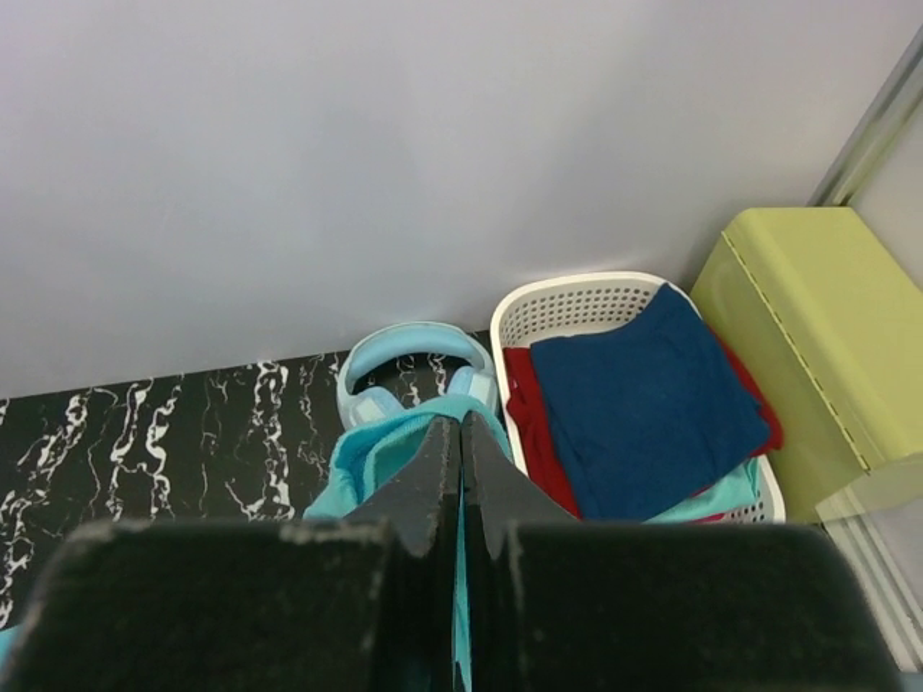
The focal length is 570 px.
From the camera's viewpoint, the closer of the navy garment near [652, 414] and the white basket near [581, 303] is the navy garment.
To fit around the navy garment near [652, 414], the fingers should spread 193 mm.
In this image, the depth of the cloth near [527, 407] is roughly 592 mm.
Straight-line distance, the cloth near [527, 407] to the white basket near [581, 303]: 179 mm.
